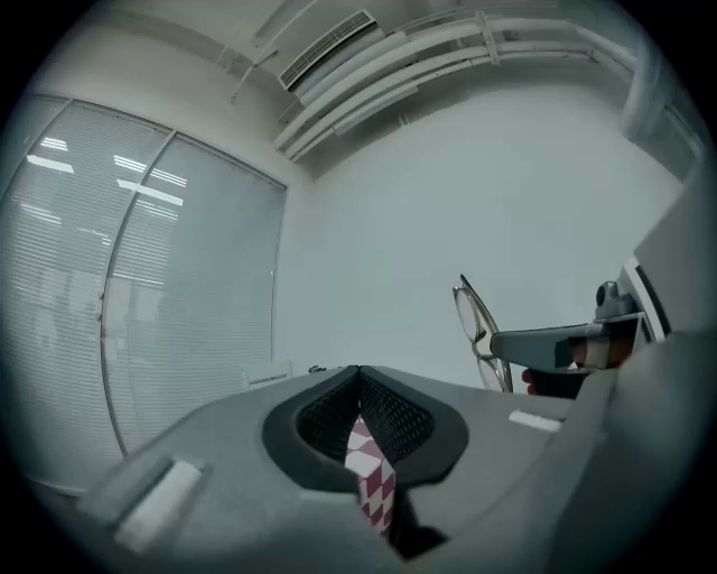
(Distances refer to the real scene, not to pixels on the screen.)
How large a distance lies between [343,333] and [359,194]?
1037 mm

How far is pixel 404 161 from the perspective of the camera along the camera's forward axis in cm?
103.8

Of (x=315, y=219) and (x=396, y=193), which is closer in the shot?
(x=396, y=193)

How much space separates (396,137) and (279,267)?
1443 mm

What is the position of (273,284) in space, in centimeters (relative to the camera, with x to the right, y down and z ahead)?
(-63.5, -1.3, 118.9)

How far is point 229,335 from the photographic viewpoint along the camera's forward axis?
2.846 feet

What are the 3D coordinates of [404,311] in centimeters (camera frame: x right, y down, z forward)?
(24.6, 13.4, 87.4)

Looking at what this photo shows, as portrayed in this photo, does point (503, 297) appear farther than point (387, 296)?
No

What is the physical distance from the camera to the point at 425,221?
0.892 m

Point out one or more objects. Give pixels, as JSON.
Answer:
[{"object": "glasses", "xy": [478, 331]}]

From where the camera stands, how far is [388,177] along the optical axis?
43.22 inches

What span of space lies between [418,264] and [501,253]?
41.6cm

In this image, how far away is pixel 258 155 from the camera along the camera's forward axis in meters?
1.090

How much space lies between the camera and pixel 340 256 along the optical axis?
120.1cm

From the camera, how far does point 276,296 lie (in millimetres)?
1173

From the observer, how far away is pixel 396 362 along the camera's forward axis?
846 mm

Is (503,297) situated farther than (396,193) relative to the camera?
No

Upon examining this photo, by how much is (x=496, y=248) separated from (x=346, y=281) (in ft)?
2.883
